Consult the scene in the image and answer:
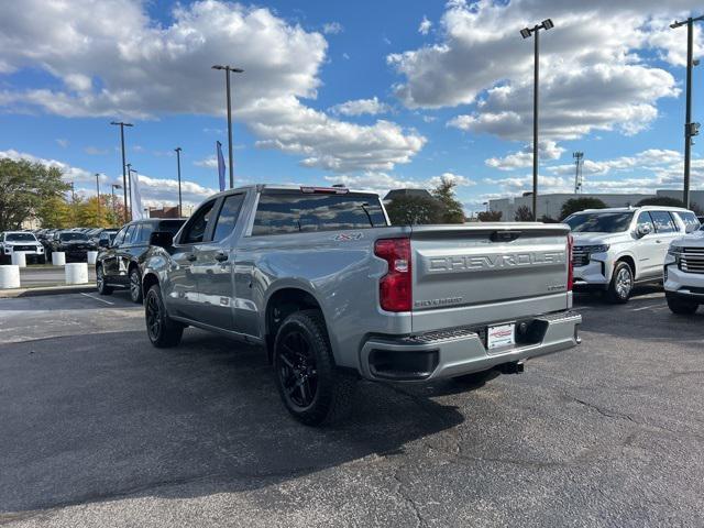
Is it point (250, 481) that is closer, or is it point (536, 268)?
point (250, 481)

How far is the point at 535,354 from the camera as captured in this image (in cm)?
418

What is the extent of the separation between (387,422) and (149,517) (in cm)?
191

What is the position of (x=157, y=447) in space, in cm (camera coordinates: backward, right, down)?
(-397, -138, 130)

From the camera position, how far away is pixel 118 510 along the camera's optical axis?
3.12m

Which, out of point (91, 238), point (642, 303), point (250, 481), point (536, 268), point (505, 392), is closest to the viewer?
point (250, 481)

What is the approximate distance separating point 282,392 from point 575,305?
7.89 meters

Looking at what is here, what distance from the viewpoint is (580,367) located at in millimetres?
5910

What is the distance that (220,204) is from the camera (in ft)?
19.3

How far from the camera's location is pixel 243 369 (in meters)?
6.15

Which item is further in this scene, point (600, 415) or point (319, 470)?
point (600, 415)

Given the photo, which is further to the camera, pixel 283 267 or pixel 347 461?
pixel 283 267

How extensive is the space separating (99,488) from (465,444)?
239cm

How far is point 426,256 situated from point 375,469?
4.57 ft

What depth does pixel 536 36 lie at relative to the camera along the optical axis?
67.8 feet

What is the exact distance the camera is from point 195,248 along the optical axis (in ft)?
19.9

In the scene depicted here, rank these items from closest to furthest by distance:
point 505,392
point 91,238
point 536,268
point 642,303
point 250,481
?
1. point 250,481
2. point 536,268
3. point 505,392
4. point 642,303
5. point 91,238

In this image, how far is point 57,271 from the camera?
23094 millimetres

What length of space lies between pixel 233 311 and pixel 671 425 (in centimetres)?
380

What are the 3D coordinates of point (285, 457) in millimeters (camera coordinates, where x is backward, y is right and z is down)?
(-3756, -448, 1301)

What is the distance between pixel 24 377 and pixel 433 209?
3426 cm

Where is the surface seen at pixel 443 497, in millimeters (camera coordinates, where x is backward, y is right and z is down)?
(-3162, 521, 1326)

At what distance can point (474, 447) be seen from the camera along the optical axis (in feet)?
12.7
